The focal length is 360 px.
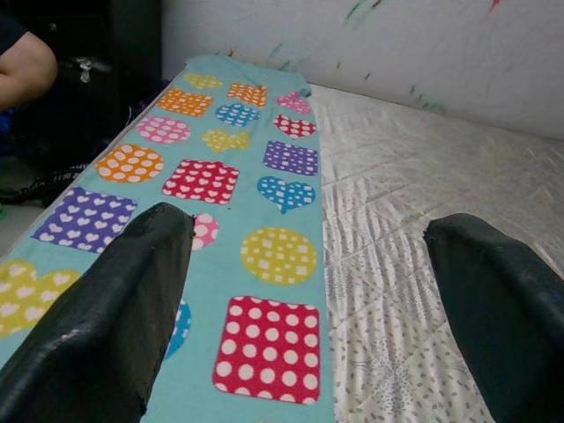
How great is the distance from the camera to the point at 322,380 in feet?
1.474

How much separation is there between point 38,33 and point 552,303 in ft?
4.147

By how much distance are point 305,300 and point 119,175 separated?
42.5 centimetres

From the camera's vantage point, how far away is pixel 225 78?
1147mm

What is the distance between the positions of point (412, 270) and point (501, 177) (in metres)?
0.587

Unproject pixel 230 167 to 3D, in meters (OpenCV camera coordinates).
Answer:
(-0.114, -0.088, 0.779)

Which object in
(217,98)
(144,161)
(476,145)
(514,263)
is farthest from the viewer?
(476,145)

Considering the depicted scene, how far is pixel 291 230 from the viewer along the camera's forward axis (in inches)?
26.00

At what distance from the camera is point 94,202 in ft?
2.020

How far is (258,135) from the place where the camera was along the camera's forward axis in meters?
0.923

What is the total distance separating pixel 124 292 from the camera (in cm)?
6.1

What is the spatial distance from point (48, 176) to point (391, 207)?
103.2 cm

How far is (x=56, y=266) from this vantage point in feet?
1.642

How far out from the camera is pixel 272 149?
883mm

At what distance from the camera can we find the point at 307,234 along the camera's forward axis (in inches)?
25.92

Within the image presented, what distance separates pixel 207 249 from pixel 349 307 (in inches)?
9.56

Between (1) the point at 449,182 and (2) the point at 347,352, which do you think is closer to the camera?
(2) the point at 347,352

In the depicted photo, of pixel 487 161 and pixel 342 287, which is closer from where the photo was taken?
pixel 342 287

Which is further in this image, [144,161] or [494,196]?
[494,196]

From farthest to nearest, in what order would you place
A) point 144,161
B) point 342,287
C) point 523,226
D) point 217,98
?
1. point 217,98
2. point 523,226
3. point 144,161
4. point 342,287

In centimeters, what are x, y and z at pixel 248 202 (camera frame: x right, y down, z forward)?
(-6.8, -1.2, 70.1)

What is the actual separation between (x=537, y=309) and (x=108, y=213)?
63.6cm

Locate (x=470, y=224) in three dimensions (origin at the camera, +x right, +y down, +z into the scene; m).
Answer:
(0.046, 0.004, 0.088)
